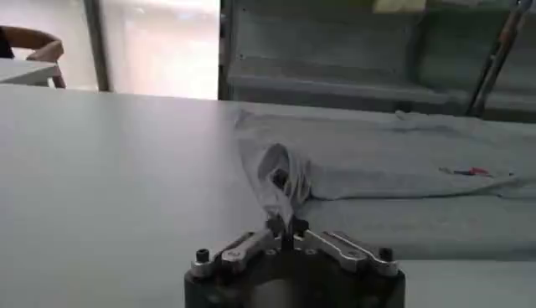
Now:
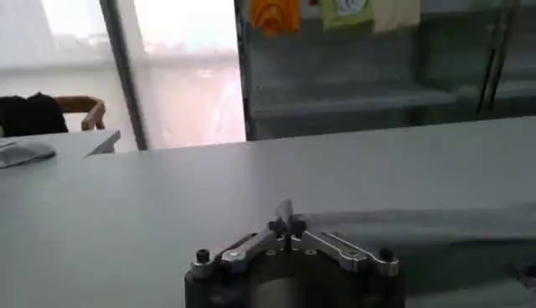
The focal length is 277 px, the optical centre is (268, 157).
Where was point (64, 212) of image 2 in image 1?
out of view
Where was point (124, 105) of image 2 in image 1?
[88, 50]
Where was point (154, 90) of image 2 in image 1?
[125, 40]
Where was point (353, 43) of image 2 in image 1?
[350, 25]
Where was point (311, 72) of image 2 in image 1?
[300, 48]
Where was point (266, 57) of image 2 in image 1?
[254, 22]
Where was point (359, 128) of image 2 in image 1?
hidden
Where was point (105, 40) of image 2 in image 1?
out of view
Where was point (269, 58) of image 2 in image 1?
[257, 24]
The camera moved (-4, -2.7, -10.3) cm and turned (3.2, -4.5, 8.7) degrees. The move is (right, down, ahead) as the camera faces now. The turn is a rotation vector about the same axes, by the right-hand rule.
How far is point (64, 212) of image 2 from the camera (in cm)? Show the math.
In image 1: out of view, so can't triangulate
Depth by eye ≈ 40.5 cm
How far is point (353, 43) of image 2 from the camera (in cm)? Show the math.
In image 1: (350, 25)
Lens distortion: small
Without the rotation = (350, 25) rotated by (-3.2, 4.5, -8.7) degrees = (352, 28)
Shift in y = 28 - 43 = -15 px
Pixels from centre = 28 - 157 = -129 px
Depth = (focal length * move down - pixels from centre * move ahead) / shift = (277 * (-2.7) - (-129) * (-10.3)) / (-15) = (-747.9 - 1328.7) / (-15) = -2076.6 / (-15) = 138.4 cm
